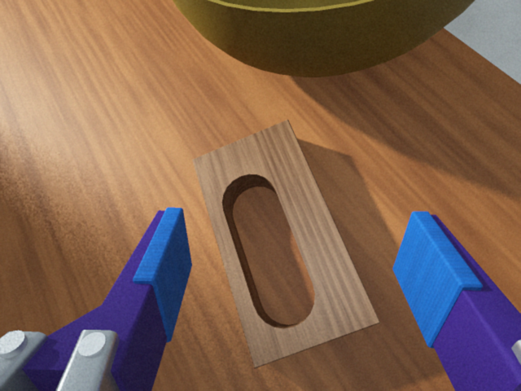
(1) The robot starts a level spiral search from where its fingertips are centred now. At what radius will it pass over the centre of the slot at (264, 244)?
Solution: 0.7 inches.
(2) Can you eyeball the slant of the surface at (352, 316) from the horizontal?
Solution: 0°.
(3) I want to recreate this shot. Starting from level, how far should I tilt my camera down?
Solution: 69°.
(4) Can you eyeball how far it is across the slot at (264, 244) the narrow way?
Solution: 1.1 inches.
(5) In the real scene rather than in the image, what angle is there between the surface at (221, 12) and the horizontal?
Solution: 89°.
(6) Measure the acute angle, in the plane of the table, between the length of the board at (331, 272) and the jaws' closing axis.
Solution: 69°.
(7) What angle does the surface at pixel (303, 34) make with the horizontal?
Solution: 88°.
